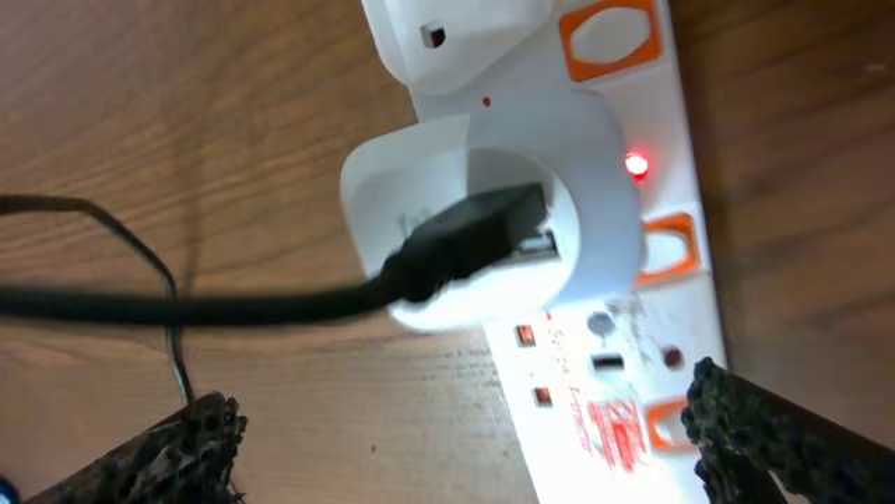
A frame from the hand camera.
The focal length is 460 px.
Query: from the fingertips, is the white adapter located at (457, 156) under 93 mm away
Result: yes
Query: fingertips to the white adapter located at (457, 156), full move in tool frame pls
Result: 3 mm to the right, 51 mm up, 17 mm forward
